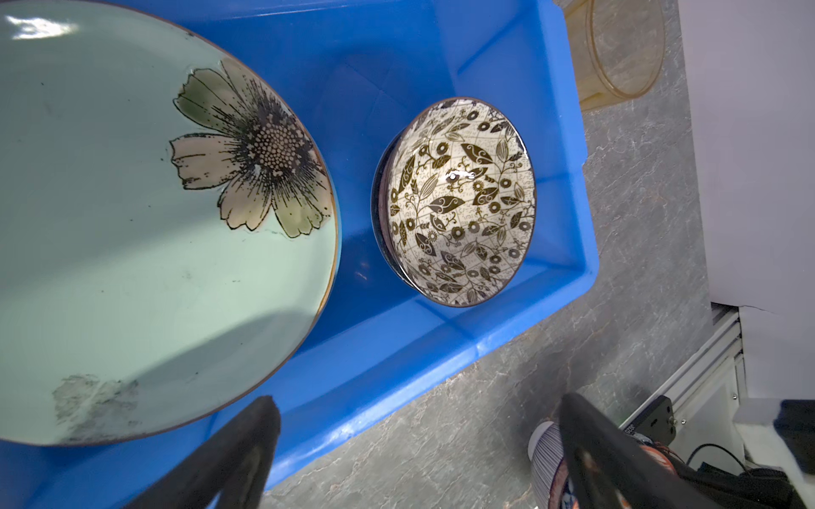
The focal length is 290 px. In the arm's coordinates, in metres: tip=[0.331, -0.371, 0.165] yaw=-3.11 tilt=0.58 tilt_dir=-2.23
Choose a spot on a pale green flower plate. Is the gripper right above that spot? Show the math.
Pale green flower plate: at (171, 227)
Spot straight below the gripper: (339, 314)
Gap right in the image ≈ -0.096 m
Gap up in the image ≈ 0.062 m
Image right, in the arm's axes = (cos(yaw), sin(yaw)) = (cos(-3.11), sin(-3.11)) = (-1.000, -0.032)
Image up, in the arm's axes = (-sin(yaw), cos(yaw)) = (0.032, -1.000)
Move = gap right × image right + gap up × image up = -0.096 × (-1.000, -0.032) + 0.062 × (0.032, -1.000) = (0.098, -0.059) m
New position = tip + move = (0.331, -0.371) + (0.098, -0.059) = (0.429, -0.430) m
Distance to move = √(0.098² + (-0.059)²) = 0.114 m
Lined up (within 0.02 m)? 0.114 ≥ 0.02, so no
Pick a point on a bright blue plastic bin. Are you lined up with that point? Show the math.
Bright blue plastic bin: at (358, 60)
Spot straight below the gripper: (339, 314)
Gap right in the image ≈ 0.014 m
Gap up in the image ≈ 0.182 m
Image right, in the arm's axes = (cos(yaw), sin(yaw)) = (cos(-3.11), sin(-3.11)) = (-1.000, -0.032)
Image up, in the arm's axes = (-sin(yaw), cos(yaw)) = (0.032, -1.000)
Move = gap right × image right + gap up × image up = 0.014 × (-1.000, -0.032) + 0.182 × (0.032, -1.000) = (-0.008, -0.182) m
New position = tip + move = (0.331, -0.371) + (-0.008, -0.182) = (0.323, -0.553) m
Distance to move = √((-0.008)² + (-0.182)²) = 0.182 m
Lined up (within 0.02 m)? 0.182 ≥ 0.02, so no
